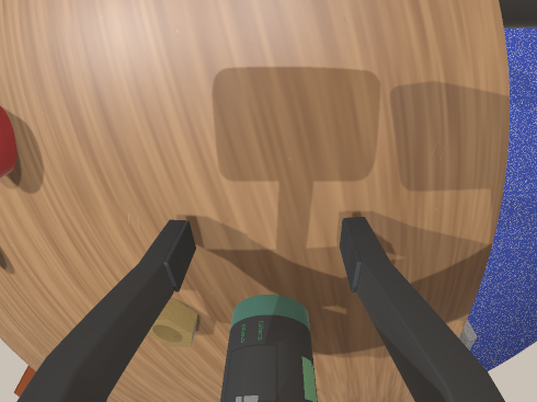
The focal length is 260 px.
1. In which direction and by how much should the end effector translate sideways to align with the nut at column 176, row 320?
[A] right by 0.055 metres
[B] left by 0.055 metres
[B]
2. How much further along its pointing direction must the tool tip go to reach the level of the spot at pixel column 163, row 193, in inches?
0.3 inches
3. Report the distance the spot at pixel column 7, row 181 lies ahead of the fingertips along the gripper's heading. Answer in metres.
0.006 metres
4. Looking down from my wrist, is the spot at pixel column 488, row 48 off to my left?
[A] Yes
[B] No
[B]
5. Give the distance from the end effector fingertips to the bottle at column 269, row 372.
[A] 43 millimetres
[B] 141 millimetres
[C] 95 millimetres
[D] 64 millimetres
[D]
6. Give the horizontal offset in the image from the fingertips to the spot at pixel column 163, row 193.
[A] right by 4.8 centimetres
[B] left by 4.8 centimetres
[B]
